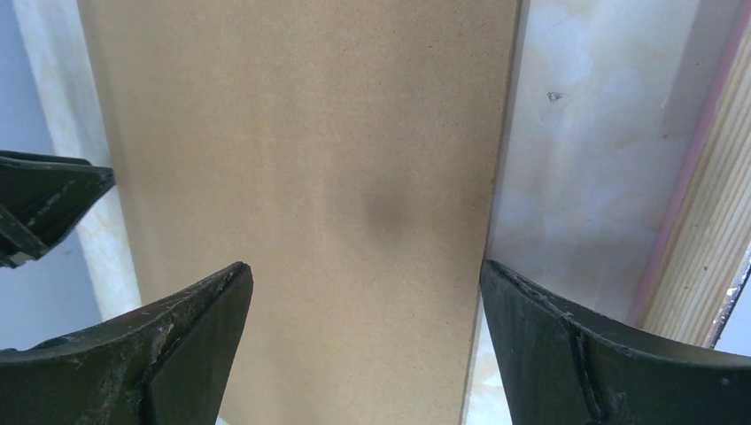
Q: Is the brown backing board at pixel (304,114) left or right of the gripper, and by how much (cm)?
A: 2.9 cm to the left
